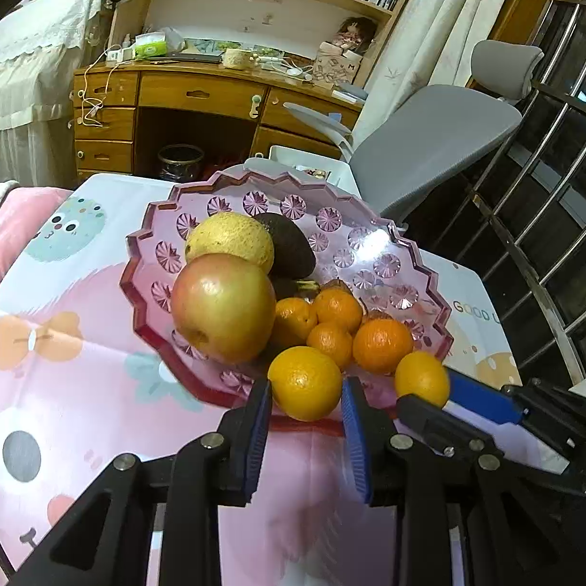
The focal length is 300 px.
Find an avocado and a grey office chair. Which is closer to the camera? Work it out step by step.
Avocado: pixel (288, 248), depth ≈ 26.4 cm
Grey office chair: pixel (438, 131), depth ≈ 49.1 cm
Compare the depths: 26.4 < 49.1
Closer to the camera: avocado
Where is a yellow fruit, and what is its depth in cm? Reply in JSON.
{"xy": [230, 241], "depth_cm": 19.8}
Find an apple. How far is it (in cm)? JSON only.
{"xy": [223, 313], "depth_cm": 14.7}
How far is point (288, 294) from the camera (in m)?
0.262
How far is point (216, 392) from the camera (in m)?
0.144
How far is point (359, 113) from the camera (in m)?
0.851
